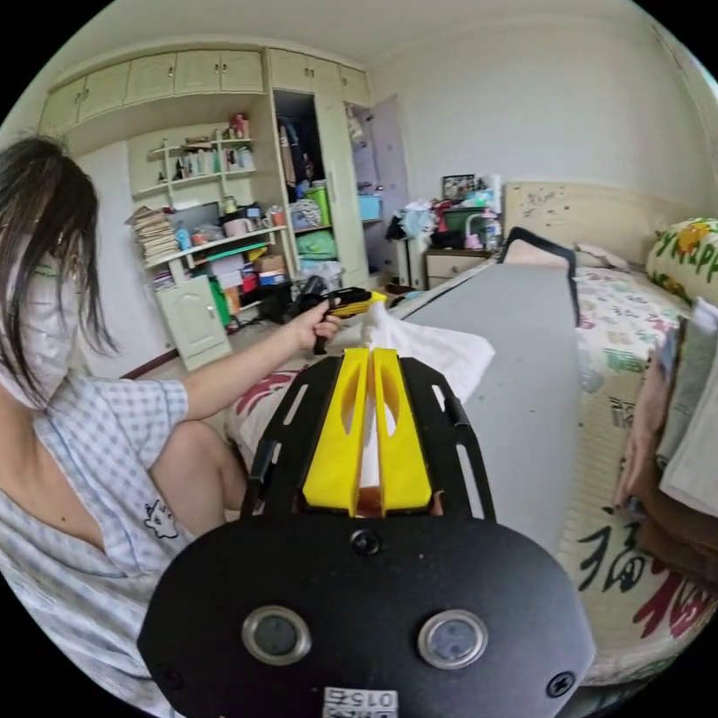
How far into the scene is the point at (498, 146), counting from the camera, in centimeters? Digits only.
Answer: 154.1
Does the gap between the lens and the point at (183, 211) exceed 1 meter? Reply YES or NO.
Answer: YES
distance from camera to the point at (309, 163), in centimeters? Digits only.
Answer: 206.1
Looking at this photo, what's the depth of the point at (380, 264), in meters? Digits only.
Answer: 3.107
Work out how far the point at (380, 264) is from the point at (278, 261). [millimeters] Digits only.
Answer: 1447
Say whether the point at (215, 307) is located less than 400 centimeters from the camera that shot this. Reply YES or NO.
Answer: YES
